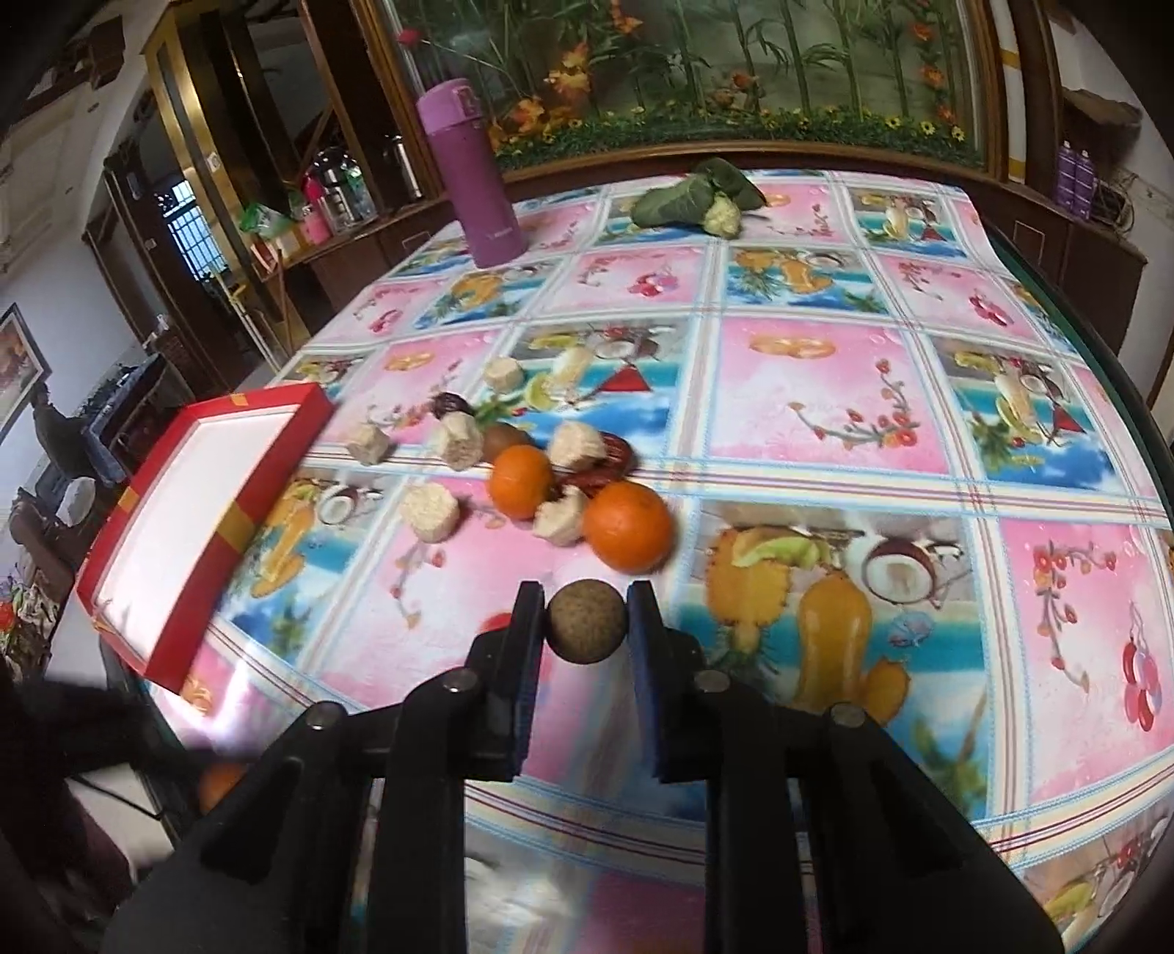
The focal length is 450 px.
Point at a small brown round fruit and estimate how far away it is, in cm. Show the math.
Pixel: (588, 621)
Opposite edges: (587, 579), (587, 665)
Apparent size = 665 - 579 = 86 px
Real size ≈ 2.3 cm
Distance from the camera = focal length · real size / apparent size = 450 · 2.3 / 86 = 12.0 cm
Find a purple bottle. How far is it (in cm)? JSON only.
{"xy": [475, 183], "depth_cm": 38.9}
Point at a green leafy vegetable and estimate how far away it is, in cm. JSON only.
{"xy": [698, 197], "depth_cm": 36.5}
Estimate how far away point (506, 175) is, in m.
1.149
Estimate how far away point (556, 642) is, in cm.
11.2
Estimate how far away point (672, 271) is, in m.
0.343
